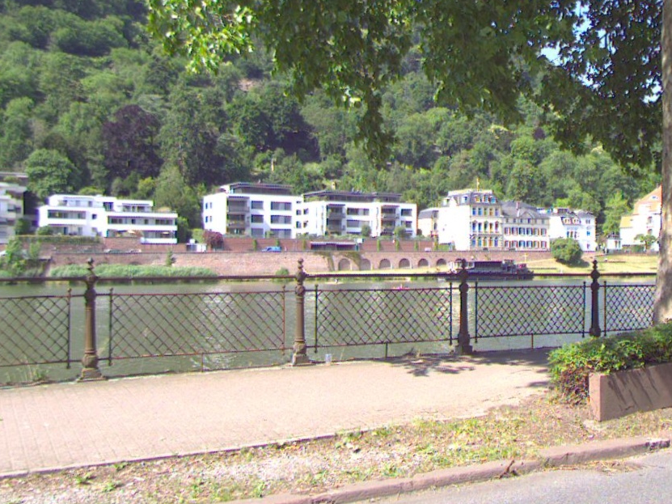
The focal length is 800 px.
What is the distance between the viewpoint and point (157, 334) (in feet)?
31.0

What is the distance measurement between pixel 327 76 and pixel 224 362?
3.51m

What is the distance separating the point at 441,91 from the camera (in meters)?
8.69

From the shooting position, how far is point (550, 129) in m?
17.6

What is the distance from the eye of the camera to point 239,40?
26.4 feet

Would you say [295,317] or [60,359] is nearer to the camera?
[60,359]

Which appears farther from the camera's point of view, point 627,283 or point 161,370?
point 627,283

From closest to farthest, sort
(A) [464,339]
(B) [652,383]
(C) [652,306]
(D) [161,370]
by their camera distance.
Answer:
1. (B) [652,383]
2. (C) [652,306]
3. (D) [161,370]
4. (A) [464,339]

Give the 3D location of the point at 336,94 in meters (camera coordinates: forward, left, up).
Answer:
(8.82, -0.03, 1.68)

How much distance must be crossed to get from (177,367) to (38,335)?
153 cm

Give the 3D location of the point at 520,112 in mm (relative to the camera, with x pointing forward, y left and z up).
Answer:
(17596, -4176, 3011)

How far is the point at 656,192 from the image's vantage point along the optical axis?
8.77 meters

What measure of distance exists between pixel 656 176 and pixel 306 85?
14.9ft

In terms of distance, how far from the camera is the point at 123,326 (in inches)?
369

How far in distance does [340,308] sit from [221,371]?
6.39ft

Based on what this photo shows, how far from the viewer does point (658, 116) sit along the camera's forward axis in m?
8.73

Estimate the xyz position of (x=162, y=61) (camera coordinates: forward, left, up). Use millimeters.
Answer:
(8693, 1831, 1954)

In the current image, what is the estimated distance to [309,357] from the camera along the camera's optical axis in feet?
33.3

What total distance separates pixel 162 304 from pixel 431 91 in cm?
388

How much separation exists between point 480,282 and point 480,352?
3.65 ft

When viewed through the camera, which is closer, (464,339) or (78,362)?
(78,362)

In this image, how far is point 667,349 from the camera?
735cm

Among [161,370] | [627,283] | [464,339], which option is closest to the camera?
[161,370]
